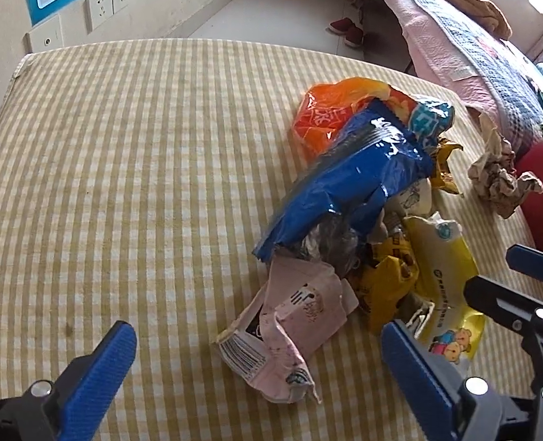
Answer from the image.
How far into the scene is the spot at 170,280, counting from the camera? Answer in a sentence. The spot at 170,280 is at a depth of 0.154 m.
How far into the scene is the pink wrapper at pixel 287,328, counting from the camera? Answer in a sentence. The pink wrapper at pixel 287,328 is at a depth of 0.126 m.
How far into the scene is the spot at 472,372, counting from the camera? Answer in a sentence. The spot at 472,372 is at a depth of 0.171 m.
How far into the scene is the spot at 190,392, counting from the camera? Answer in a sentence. The spot at 190,392 is at a depth of 0.129 m.
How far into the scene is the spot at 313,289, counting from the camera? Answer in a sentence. The spot at 313,289 is at a depth of 0.131 m.
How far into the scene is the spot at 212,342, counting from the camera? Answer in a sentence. The spot at 212,342 is at a depth of 0.144 m.
